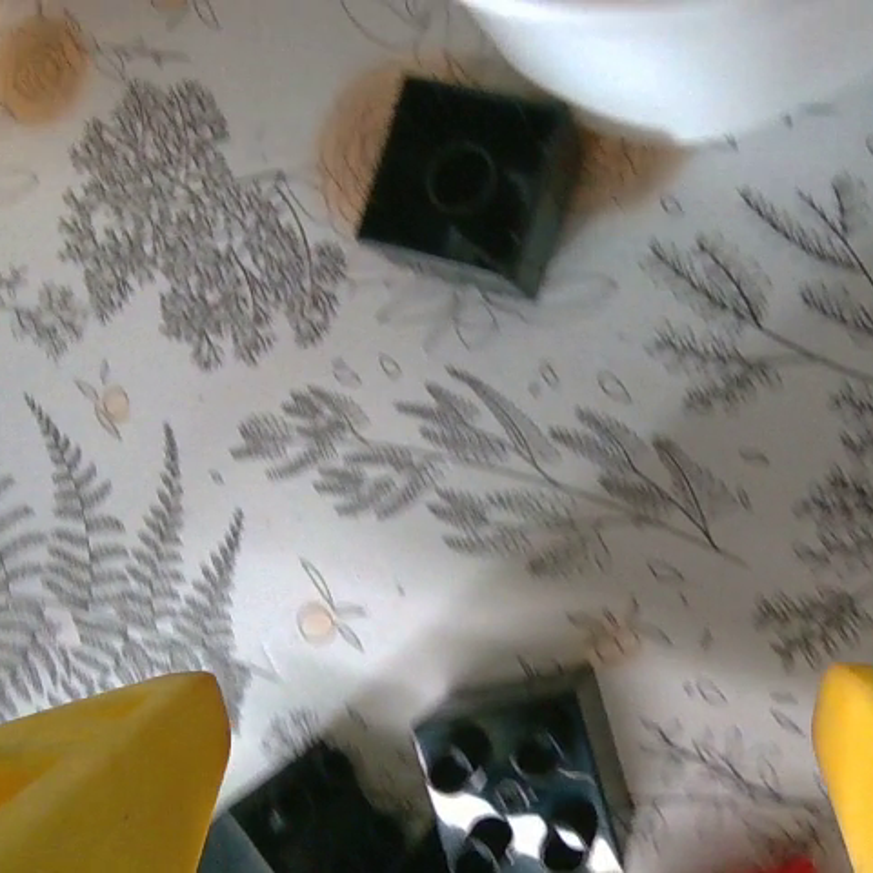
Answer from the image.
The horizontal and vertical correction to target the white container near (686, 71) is 23 mm right and 76 mm up.
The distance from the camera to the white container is 97 mm.
